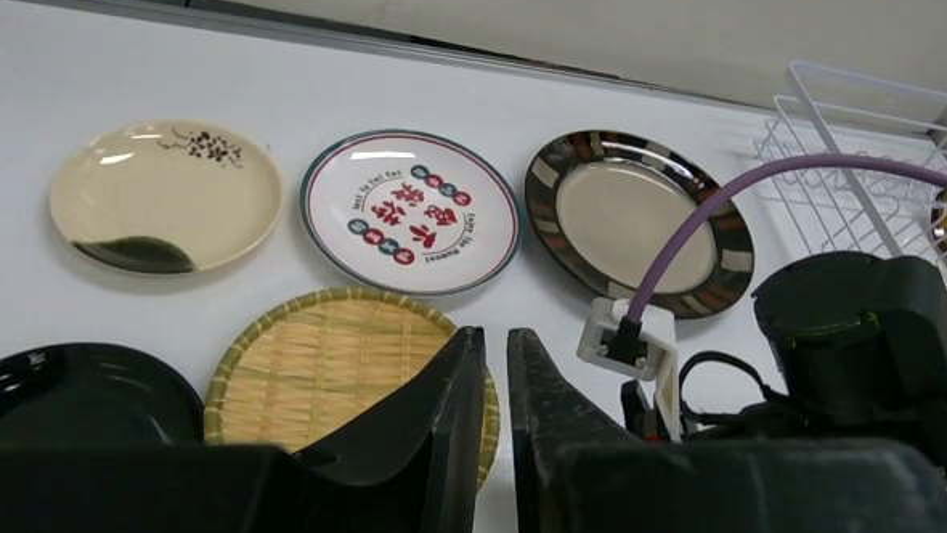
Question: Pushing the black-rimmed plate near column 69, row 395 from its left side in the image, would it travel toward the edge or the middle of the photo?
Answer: the middle

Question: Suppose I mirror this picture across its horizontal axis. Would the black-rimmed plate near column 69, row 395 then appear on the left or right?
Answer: left

